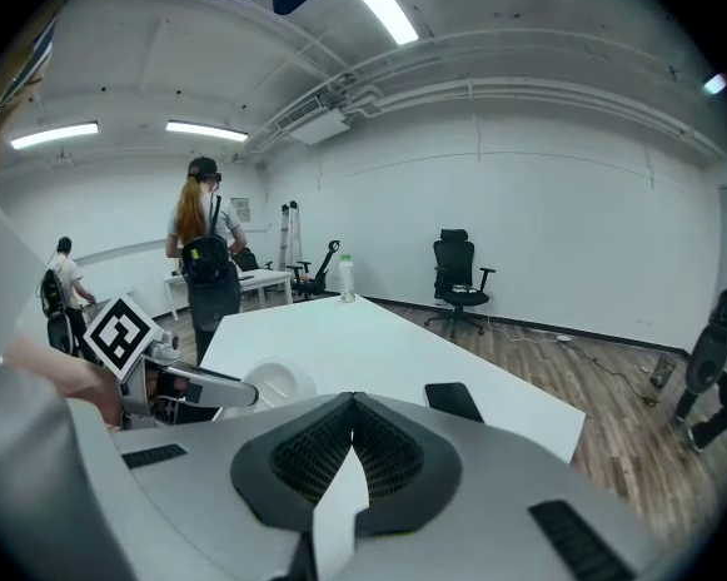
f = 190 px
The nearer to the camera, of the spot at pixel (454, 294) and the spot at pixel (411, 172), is the spot at pixel (454, 294).
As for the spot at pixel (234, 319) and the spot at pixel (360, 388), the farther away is the spot at pixel (234, 319).
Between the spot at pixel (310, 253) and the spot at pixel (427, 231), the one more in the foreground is the spot at pixel (427, 231).
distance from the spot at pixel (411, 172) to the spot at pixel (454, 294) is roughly 1.76 m
